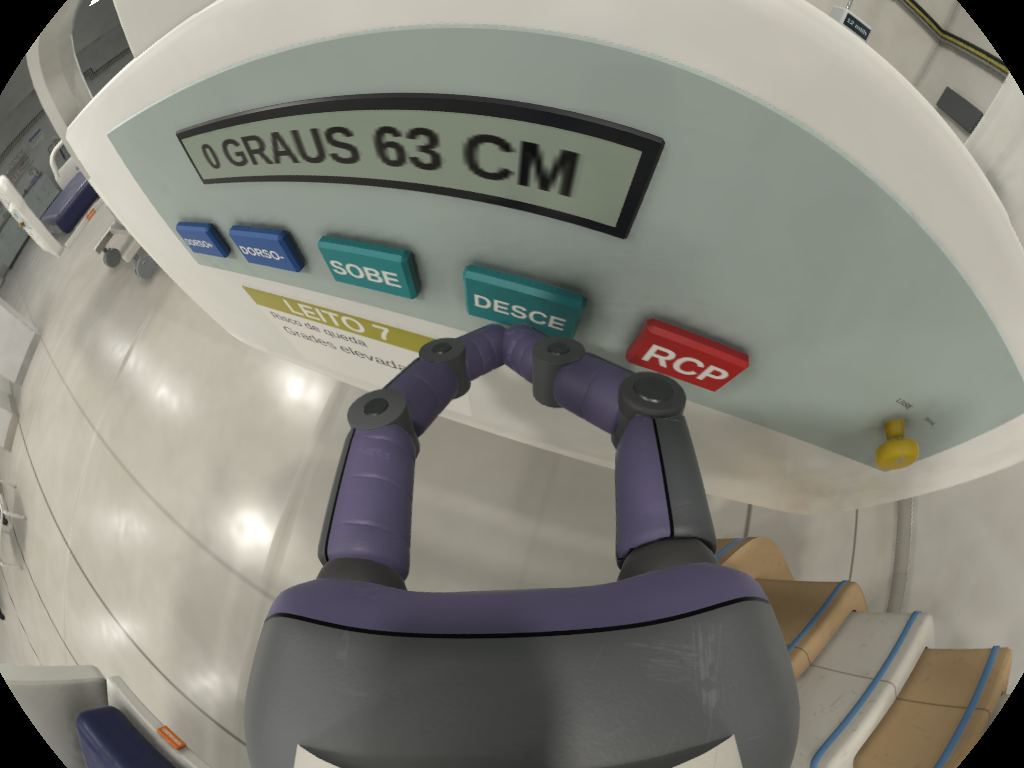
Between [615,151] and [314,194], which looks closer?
[615,151]

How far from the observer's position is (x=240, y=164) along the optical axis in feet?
0.334

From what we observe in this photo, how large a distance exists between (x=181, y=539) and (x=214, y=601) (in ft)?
0.734

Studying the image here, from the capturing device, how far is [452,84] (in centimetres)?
6.9

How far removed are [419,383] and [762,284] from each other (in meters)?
0.116

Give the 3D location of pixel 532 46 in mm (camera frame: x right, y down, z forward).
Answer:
(5, -78, 55)

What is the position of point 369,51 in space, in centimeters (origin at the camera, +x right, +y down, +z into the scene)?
(-3.9, -9.0, 6.0)

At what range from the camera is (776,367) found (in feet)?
0.419

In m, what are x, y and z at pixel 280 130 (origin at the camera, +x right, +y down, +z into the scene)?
(-0.084, -0.092, 0.085)

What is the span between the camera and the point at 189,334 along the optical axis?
3.080 ft

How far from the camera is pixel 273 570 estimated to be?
68.8 cm

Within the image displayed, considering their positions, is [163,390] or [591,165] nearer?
[591,165]

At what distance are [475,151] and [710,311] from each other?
0.322ft

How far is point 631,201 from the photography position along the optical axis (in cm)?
8.8

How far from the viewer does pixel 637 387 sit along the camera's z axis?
0.090 m

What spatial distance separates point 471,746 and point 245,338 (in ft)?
1.632

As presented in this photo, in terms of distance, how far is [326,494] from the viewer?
0.784 m

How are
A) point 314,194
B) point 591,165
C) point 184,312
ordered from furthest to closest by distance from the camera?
point 184,312 → point 314,194 → point 591,165

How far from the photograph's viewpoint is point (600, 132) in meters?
0.071

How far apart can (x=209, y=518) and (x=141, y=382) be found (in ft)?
2.355

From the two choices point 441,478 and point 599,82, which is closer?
point 599,82

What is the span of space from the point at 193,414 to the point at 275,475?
1.420ft

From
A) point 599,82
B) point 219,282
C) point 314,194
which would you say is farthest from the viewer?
point 219,282
